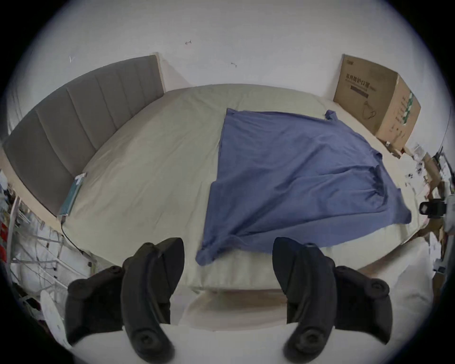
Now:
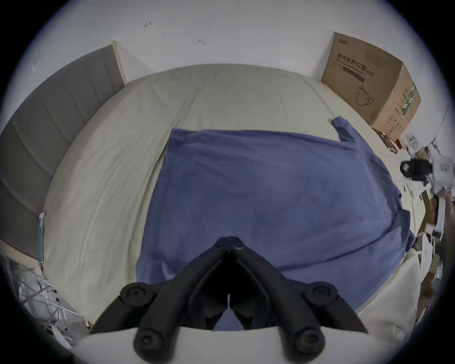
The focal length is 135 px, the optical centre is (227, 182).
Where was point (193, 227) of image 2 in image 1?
[251, 172]
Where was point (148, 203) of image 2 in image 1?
[217, 159]
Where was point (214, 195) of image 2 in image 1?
[262, 157]
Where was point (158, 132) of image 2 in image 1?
[216, 124]
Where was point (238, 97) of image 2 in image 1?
[269, 110]
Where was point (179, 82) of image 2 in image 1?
[219, 95]
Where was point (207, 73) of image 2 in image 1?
[240, 91]
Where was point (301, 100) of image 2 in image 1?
[314, 114]
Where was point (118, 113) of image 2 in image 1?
[171, 111]
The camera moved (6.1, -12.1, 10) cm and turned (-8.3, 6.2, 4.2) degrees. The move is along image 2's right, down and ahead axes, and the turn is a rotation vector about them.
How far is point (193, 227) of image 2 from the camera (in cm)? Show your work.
In image 1: (251, 172)
Lens distortion: small
With the camera's turn undone = (251, 172) rotated by (8.3, -6.2, -4.2) degrees = (235, 151)
Shift in y = 151 − 227 = -76 px
Pixels from centre = 151 − 182 = -31 px
Depth = (focal length × move down − pixels from centre × move ahead) ÷ shift = (135 × (-12.1) − (-31) × 10) ÷ (-76) = (-1633.5 − (-310)) ÷ (-76) = -1323.5 ÷ (-76) = 17.4 cm
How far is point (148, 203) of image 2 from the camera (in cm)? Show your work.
In image 1: (217, 159)
Lens distortion: too large to triangulate
Depth ≈ 18.1 cm
